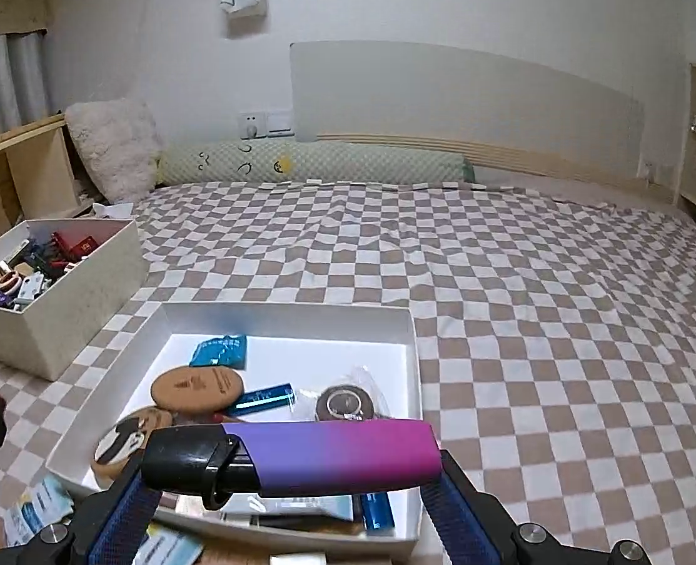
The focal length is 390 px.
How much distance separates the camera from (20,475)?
0.251m

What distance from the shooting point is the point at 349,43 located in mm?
970

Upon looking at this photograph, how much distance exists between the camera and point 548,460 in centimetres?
30.3

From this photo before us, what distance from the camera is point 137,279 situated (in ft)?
1.871

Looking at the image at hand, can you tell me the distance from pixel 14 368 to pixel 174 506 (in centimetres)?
37.9

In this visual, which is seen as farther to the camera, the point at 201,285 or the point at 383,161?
the point at 383,161

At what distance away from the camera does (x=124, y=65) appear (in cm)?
98.3

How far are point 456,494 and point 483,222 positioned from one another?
2.577 ft

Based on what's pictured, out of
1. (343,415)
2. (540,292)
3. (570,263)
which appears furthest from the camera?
(570,263)

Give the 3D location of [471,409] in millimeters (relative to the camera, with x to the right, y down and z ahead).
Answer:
(130, 124, 366)

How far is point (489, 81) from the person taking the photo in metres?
0.993

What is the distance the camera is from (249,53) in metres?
0.990

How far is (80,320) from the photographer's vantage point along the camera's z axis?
43.6 centimetres

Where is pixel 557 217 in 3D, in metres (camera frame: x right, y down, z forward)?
(0.516, -0.178, 0.845)

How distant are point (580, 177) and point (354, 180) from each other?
2.533 feet

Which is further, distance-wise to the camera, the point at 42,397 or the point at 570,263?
the point at 570,263

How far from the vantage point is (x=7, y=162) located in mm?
783

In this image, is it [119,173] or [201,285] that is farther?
[119,173]

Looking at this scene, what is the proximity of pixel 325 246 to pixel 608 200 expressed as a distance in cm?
92.1

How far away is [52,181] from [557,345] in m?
1.204

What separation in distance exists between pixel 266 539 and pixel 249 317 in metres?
0.285

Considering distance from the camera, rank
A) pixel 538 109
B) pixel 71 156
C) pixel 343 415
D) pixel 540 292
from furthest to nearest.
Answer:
pixel 538 109 > pixel 71 156 > pixel 540 292 > pixel 343 415

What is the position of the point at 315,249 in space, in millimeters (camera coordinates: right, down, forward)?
(-55, -56, 659)
